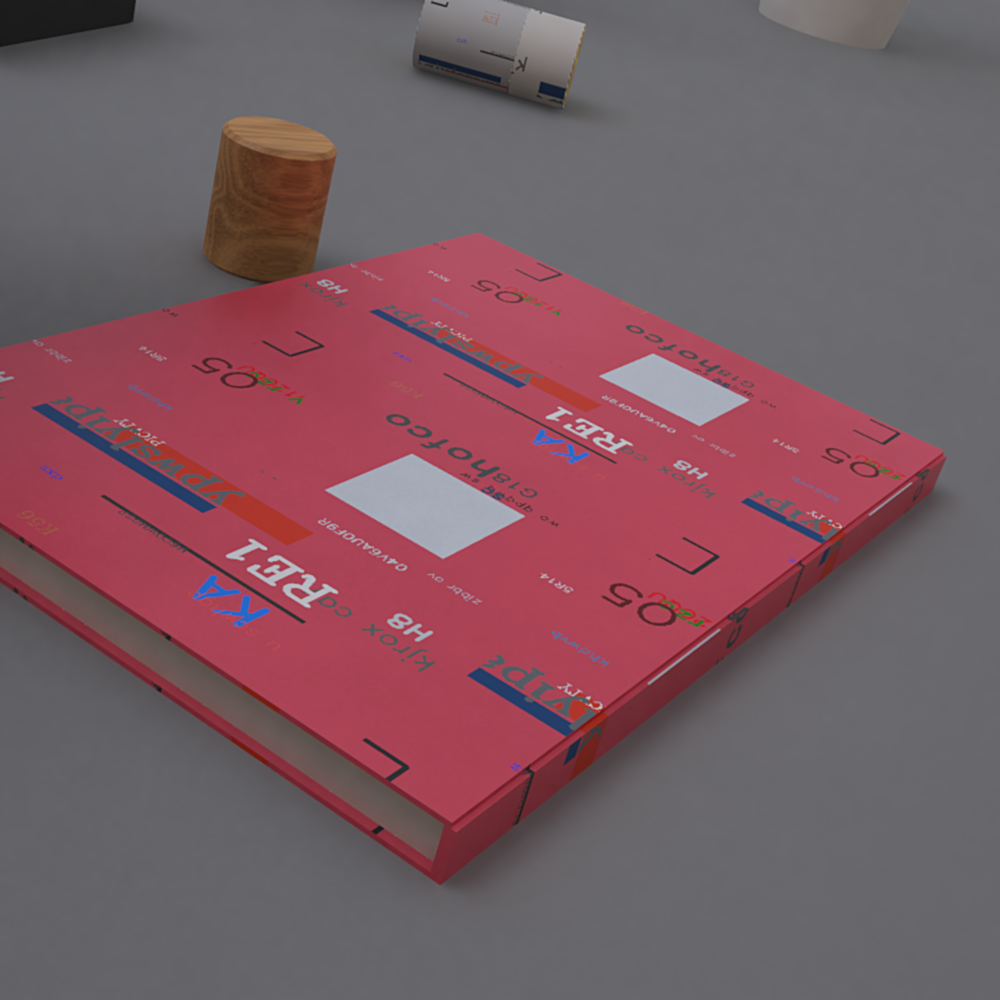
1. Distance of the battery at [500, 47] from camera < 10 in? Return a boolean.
False
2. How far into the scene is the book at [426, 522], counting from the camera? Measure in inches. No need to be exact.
11 in.
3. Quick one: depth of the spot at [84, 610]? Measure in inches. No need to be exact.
10 in.
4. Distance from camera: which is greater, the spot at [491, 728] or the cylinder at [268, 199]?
The cylinder at [268, 199].
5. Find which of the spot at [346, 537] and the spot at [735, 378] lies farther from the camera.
The spot at [735, 378].
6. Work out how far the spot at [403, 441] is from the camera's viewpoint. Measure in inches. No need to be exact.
12 in.
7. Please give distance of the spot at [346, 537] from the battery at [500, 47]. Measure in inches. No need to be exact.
15 in.
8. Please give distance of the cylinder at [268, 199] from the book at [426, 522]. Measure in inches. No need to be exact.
5 in.
